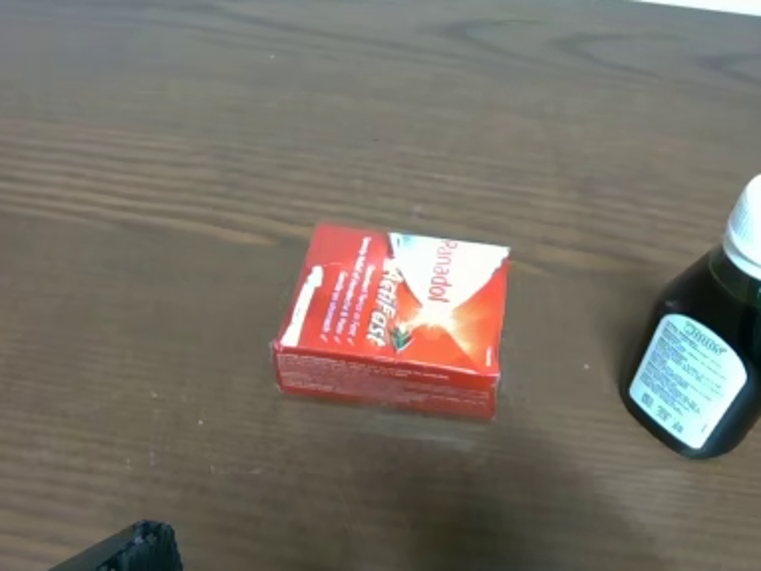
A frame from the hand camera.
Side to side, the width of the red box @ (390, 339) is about 0.08 meters.
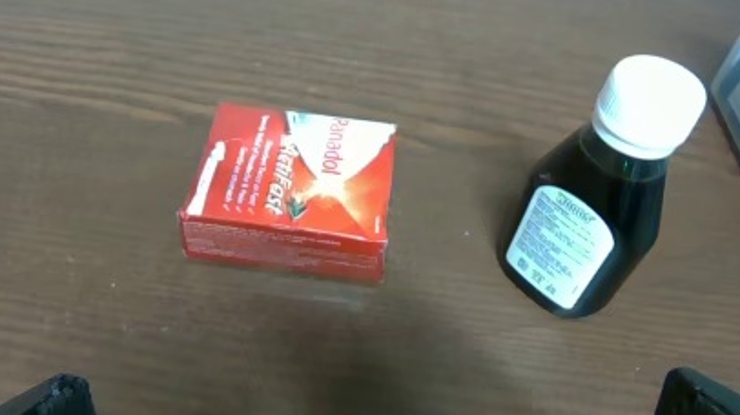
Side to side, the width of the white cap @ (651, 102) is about 0.03 meters.
